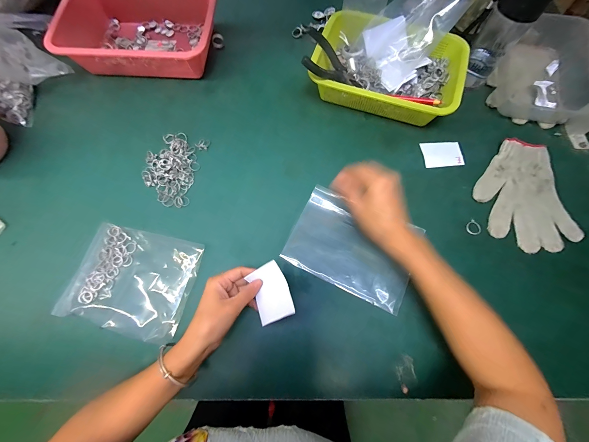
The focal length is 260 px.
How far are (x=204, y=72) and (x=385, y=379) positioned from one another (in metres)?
0.664

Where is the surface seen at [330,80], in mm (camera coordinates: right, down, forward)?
(64, -249, 460)

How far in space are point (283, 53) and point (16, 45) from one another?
56.9 centimetres

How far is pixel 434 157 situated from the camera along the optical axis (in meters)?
0.490

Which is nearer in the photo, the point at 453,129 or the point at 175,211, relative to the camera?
the point at 175,211

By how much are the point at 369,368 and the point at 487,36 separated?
23.63 inches

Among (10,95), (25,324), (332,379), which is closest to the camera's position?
(332,379)

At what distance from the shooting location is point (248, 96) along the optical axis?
1.773 feet

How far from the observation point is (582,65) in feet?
1.644

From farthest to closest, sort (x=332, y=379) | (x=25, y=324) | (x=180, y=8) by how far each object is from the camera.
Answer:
(x=180, y=8), (x=25, y=324), (x=332, y=379)

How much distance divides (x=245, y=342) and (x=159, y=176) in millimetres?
321

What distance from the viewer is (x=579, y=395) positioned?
35.2 centimetres

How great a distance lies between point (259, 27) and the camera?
0.610 meters

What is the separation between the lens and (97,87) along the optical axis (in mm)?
542

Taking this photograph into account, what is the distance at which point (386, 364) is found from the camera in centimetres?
37.4

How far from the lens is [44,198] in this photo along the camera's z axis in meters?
0.468

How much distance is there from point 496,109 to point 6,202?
95.1 cm

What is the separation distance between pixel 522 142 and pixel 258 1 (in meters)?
0.664

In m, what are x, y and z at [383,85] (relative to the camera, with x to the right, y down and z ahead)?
(0.169, -0.256, 0.492)

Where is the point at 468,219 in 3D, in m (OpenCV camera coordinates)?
(0.300, -0.002, 0.446)

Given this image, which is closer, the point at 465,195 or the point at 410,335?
the point at 410,335

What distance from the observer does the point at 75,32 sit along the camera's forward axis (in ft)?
1.730
